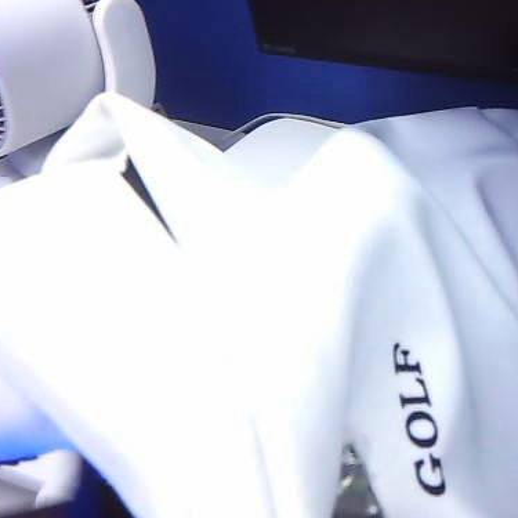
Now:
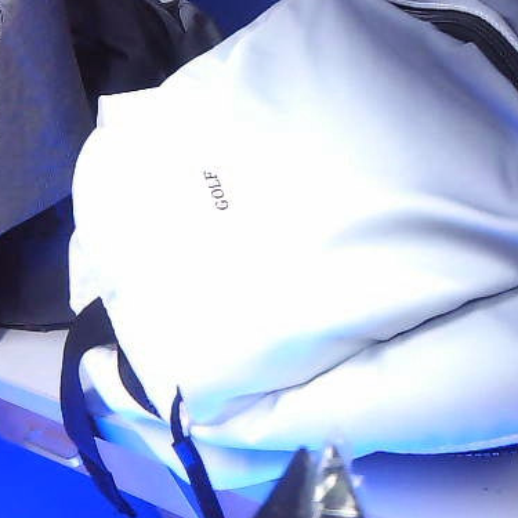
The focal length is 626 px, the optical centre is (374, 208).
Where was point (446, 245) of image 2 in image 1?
out of view
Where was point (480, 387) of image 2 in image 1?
out of view
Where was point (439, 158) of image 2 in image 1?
out of view
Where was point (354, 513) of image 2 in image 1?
moved
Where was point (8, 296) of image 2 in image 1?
out of view
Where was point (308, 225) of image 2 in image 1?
out of view
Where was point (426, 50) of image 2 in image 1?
out of view
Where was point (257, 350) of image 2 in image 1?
out of view
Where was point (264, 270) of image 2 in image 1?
out of view
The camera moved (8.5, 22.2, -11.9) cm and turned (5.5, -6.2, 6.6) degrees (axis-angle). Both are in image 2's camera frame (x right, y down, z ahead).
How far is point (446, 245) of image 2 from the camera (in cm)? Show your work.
Match in image 1: out of view, so can't triangulate
Estimated depth ≈ 25.4 cm
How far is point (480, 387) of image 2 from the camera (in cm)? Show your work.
Match in image 1: out of view, so can't triangulate
Estimated depth ≈ 23.4 cm
